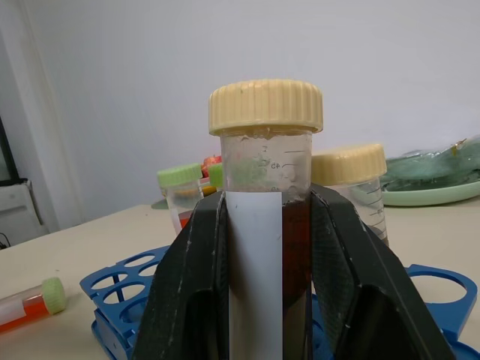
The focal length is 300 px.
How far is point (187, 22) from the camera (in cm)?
77.9
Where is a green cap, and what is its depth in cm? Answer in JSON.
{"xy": [178, 175], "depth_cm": 22.7}
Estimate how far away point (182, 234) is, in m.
0.068
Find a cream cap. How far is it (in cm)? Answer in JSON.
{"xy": [274, 103], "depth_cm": 7.1}
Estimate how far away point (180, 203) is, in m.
0.233
